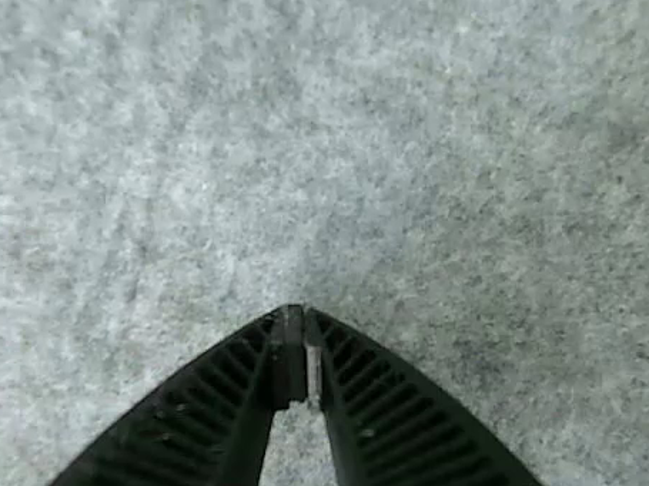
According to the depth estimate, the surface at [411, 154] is 4.8 in from the camera.
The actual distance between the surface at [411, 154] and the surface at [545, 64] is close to 1.1 in.
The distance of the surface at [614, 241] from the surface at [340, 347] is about 2.2 in.
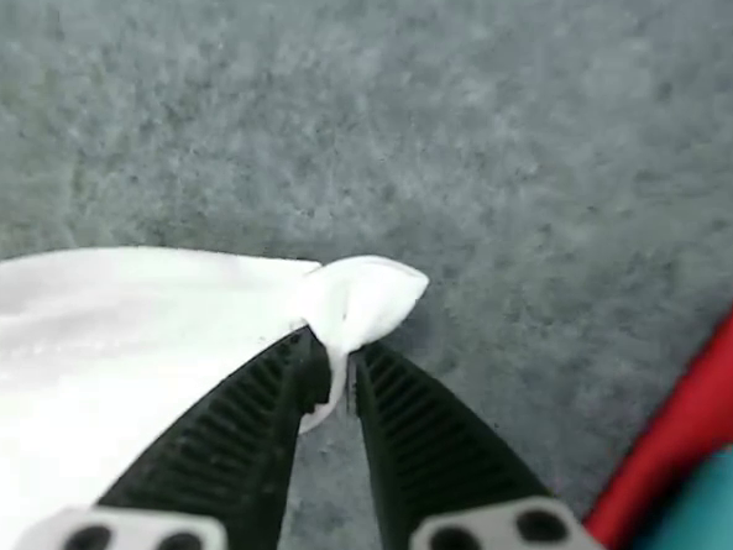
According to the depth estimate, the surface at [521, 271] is 5.7 in from the camera.
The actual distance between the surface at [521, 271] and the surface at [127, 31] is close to 4.3 in.
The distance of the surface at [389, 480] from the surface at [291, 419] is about 0.9 in.
